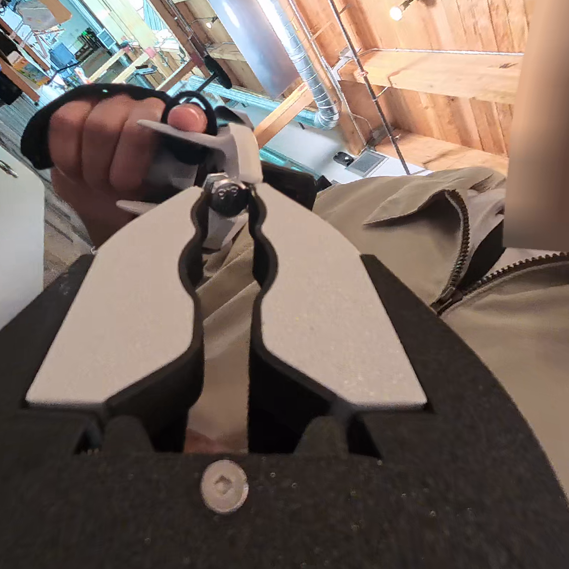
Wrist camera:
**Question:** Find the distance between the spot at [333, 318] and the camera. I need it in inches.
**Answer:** 3.2

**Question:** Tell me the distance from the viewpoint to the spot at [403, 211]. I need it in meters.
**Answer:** 0.358

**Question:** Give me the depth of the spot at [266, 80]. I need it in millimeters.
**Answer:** 4183

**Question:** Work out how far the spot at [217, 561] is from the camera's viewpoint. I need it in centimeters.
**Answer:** 4.8

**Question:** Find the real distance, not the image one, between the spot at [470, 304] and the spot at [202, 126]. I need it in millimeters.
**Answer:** 207

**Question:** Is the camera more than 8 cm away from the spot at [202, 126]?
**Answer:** yes

